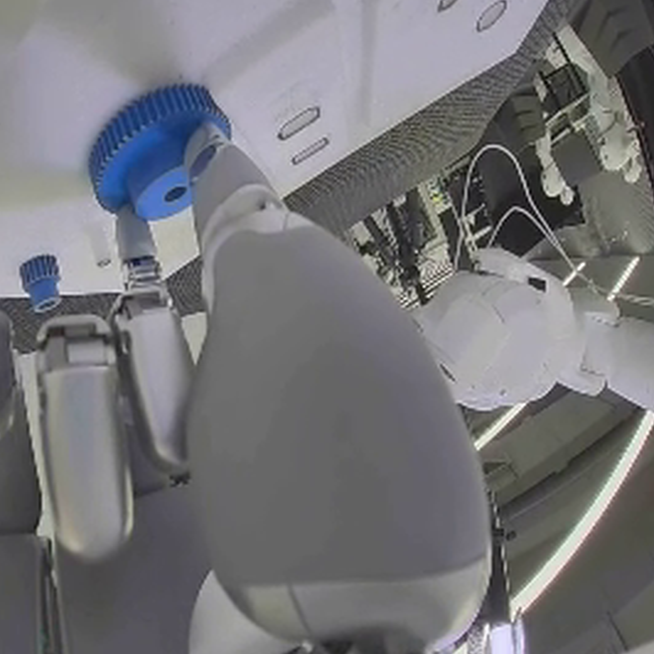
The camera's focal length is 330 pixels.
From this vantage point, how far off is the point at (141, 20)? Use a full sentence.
In camera coordinates, the point at (141, 20) has a depth of 65 millimetres.
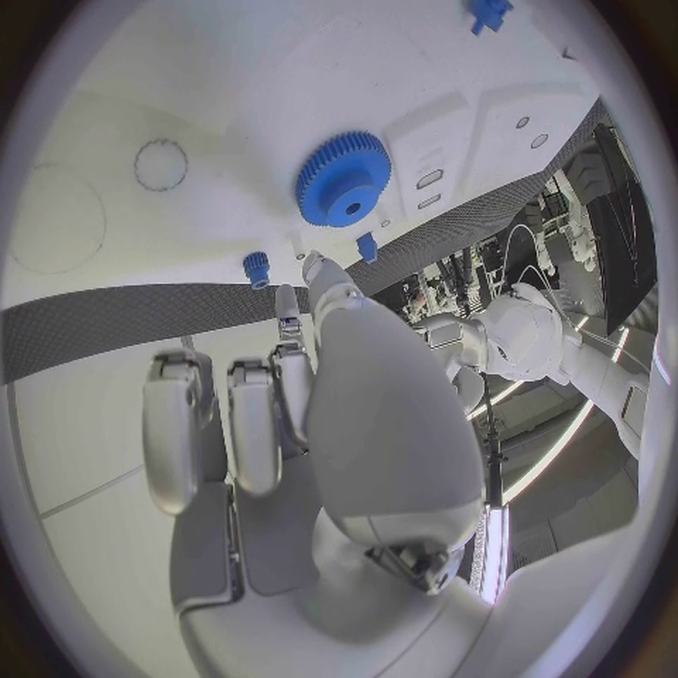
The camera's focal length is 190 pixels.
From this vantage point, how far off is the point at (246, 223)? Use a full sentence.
In camera coordinates, the point at (246, 223) has a depth of 111 millimetres.
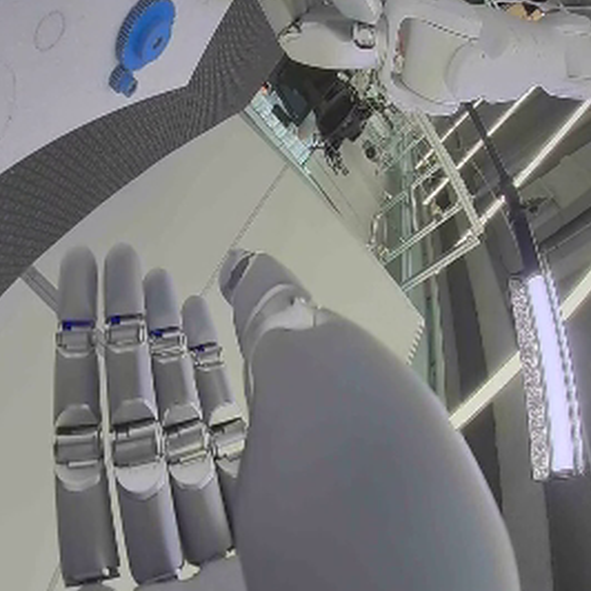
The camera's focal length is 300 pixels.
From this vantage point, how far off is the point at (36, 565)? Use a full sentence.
In camera coordinates, the point at (36, 565) has a depth of 629 millimetres.
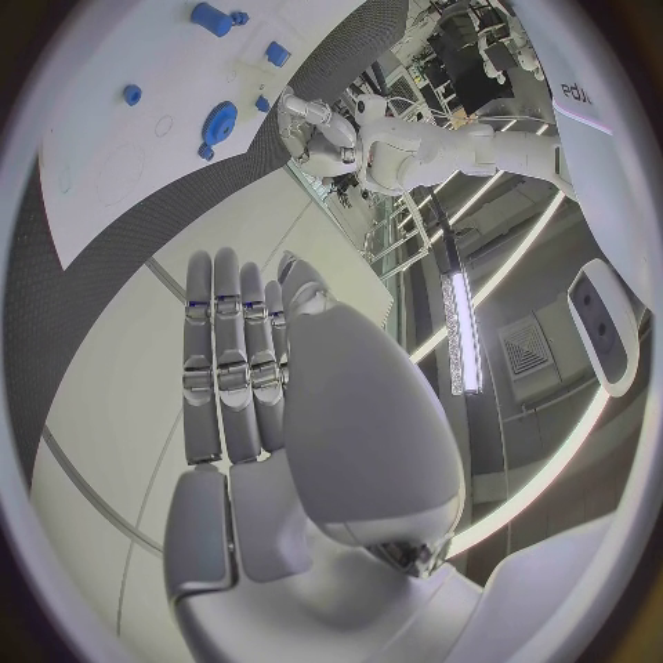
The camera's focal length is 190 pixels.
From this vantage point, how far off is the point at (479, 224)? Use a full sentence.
In camera coordinates, the point at (479, 224) has a depth of 2390 millimetres.
